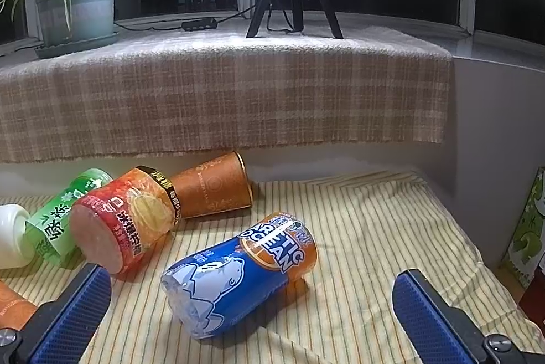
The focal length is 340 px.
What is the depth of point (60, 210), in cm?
31.4
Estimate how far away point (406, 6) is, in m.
1.067
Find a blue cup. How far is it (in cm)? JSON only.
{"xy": [241, 276], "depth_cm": 23.6}
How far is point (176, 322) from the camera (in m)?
0.252
